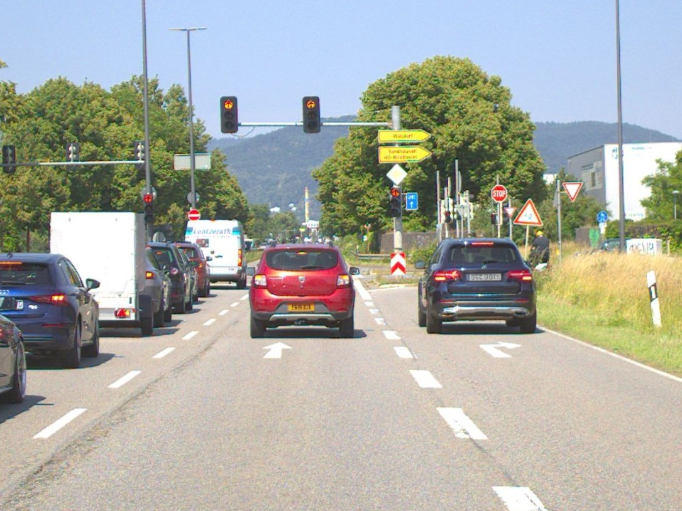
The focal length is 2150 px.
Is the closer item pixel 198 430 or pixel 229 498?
pixel 229 498

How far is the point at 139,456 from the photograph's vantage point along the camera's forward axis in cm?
1564

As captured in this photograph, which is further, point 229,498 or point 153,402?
point 153,402

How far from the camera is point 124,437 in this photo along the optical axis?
1729 centimetres

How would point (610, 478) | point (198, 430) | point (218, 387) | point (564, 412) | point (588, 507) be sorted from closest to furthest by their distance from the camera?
point (588, 507) → point (610, 478) → point (198, 430) → point (564, 412) → point (218, 387)

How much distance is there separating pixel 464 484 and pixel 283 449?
2684 mm

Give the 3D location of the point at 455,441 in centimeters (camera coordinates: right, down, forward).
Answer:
(89, 144, 1673)

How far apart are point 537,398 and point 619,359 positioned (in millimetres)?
7125

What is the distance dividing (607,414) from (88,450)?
5415 mm

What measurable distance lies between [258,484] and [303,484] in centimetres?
28

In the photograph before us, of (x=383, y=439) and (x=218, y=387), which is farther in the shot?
(x=218, y=387)

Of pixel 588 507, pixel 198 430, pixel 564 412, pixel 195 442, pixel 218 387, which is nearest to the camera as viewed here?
pixel 588 507

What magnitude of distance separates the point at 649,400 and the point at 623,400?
30 cm

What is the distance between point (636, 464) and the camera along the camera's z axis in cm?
1509

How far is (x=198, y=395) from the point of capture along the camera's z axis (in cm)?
2192

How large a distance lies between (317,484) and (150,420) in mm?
5209

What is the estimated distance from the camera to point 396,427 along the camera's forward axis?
1802 centimetres

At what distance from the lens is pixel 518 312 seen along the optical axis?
35539 mm

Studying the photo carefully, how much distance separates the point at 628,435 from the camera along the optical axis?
679 inches

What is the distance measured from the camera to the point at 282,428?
17908mm

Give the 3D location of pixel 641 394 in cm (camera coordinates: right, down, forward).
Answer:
(307, 141, 2196)

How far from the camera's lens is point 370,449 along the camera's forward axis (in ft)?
53.4

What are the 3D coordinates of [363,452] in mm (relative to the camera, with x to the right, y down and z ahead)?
(169, 1450, 15923)
